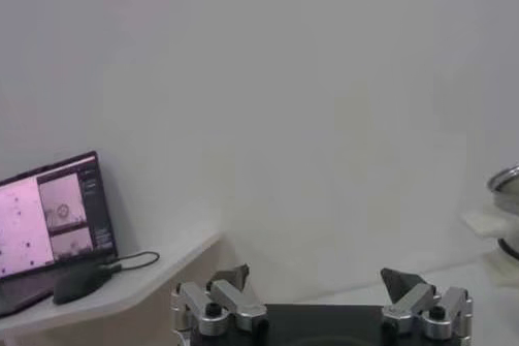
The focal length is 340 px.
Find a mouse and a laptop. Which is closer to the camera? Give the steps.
Mouse: at (82, 282), depth ≈ 52.9 cm
Laptop: at (47, 230), depth ≈ 79.8 cm
Depths: 52.9 < 79.8
Closer to the camera: mouse
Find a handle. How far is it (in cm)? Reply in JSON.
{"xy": [492, 222], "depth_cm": 37.4}
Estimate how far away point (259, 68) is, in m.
0.717
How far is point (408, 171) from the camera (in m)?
0.703
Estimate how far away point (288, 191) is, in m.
0.748
